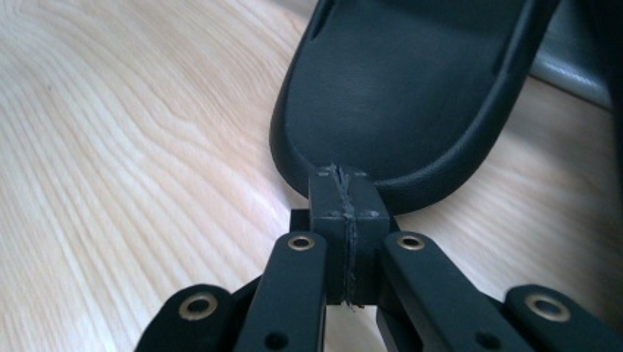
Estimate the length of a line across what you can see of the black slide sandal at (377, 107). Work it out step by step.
True size ≈ 8.2 cm
Endpoints: (276, 107), (512, 107)
Size in the image = 512 - 276 = 236 px
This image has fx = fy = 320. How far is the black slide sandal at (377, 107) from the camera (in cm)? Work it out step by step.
Depth = focal length × true size / size in the image = 320 × 8.2 / 236 = 11.1 cm
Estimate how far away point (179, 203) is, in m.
0.143
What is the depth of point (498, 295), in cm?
10.7
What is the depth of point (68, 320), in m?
0.121
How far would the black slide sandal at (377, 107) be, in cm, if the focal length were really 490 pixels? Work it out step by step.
Depth = focal length × true size / size in the image = 490 × 8.2 / 236 = 17.0 cm
